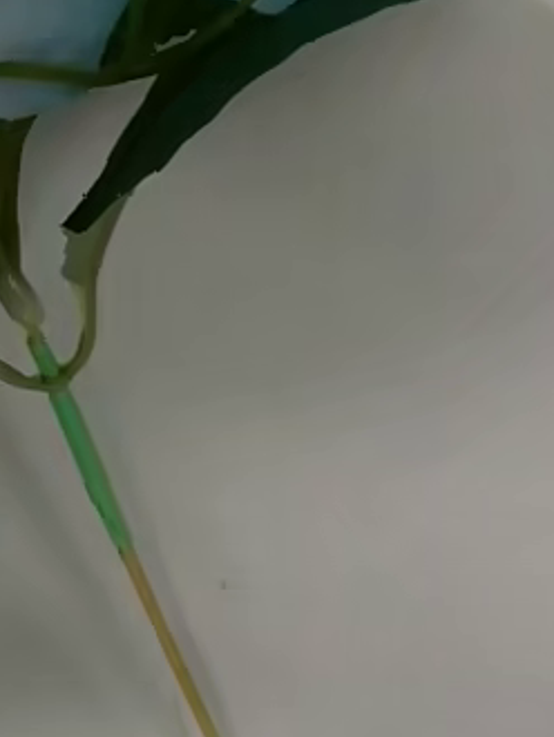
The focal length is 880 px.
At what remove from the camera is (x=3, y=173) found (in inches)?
6.15

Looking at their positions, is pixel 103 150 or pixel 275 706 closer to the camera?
pixel 103 150

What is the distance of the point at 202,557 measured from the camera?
0.576ft

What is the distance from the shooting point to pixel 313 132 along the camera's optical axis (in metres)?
0.161

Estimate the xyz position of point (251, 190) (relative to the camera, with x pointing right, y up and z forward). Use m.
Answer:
(-0.005, 0.031, 0.162)

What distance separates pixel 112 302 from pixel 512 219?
74 millimetres

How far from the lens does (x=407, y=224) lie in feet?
0.539

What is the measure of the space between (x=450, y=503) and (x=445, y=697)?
4.5 cm

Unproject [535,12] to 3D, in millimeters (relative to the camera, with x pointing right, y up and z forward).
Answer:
(44, 60, 158)

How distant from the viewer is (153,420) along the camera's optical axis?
17.0 cm

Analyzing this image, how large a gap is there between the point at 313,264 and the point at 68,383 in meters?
0.051

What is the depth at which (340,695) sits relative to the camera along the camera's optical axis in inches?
7.23

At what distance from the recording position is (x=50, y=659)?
0.179m

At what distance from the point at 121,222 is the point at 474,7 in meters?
0.070

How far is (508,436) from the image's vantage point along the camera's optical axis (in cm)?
17.3

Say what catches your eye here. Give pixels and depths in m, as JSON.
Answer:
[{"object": "yellow-green stem", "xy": [188, 684], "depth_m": 0.181}]
